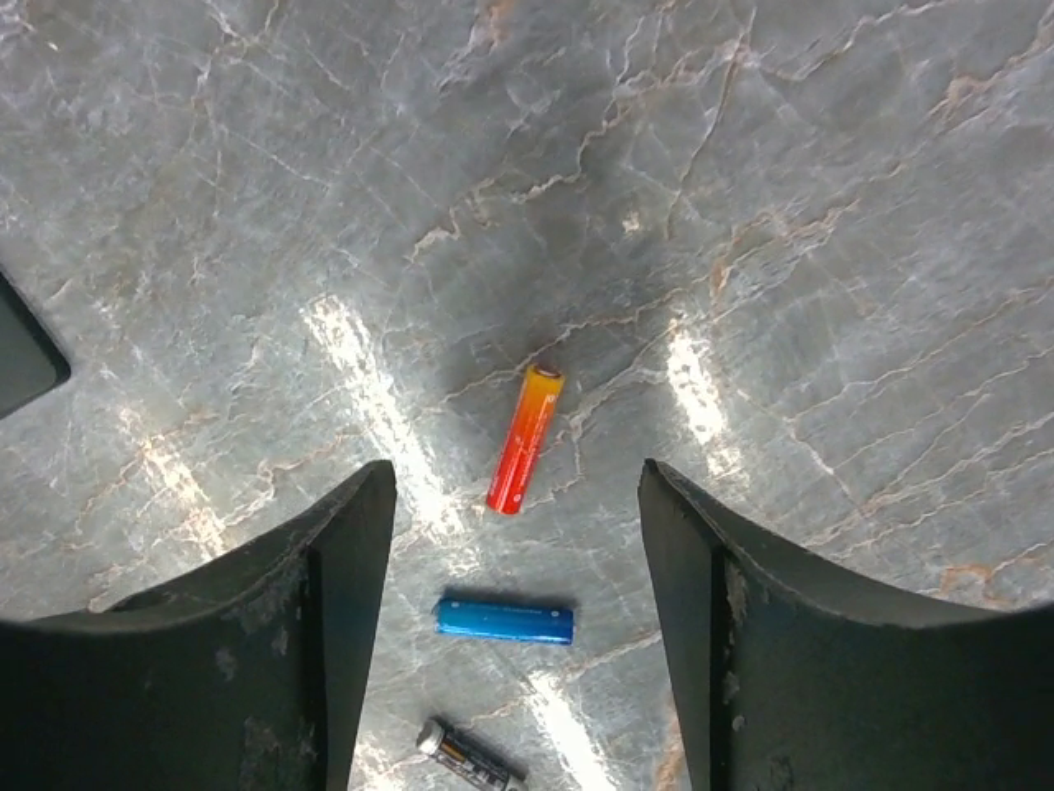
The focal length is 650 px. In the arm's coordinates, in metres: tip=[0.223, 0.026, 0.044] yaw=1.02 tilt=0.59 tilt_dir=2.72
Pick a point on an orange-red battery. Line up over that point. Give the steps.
Orange-red battery: pixel (544, 386)
Going straight down, the gripper lands at: (523, 434)
Gap right in the picture ≈ 0.006 m
Gap up in the picture ≈ 0.013 m
Picture right, in the arm's axes = (cos(yaw), sin(yaw)) = (cos(1.02), sin(1.02)) = (0.523, 0.852)
Picture up, in the arm's axes = (-sin(yaw), cos(yaw)) = (-0.852, 0.523)
Move = gap right × picture right + gap up × picture up = 0.006 × (0.523, 0.852) + 0.013 × (-0.852, 0.523) = (-0.008, 0.012) m
Goal = tip + move = (0.223, 0.026) + (-0.008, 0.012) = (0.215, 0.038) m
Length of the move = √((-0.008)² + 0.012²) = 0.014 m
Lined up to begin with (within 0.02 m)? 0.014 < 0.02, so yes
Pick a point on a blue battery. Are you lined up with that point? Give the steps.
Blue battery: pixel (466, 618)
Going straight down, the gripper lands at: (523, 434)
Gap right in the picture ≈ -0.018 m
Gap up in the picture ≈ -0.061 m
Picture right, in the arm's axes = (cos(yaw), sin(yaw)) = (cos(1.02), sin(1.02)) = (0.523, 0.852)
Picture up, in the arm's axes = (-sin(yaw), cos(yaw)) = (-0.852, 0.523)
Move = gap right × picture right + gap up × picture up = -0.018 × (0.523, 0.852) + (-0.061) × (-0.852, 0.523) = (0.043, -0.047) m
Goal = tip + move = (0.223, 0.026) + (0.043, -0.047) = (0.266, -0.021) m
Length of the move = √(0.043² + (-0.047)²) = 0.064 m
Lined up (within 0.02 m)? 0.064 ≥ 0.02, so no
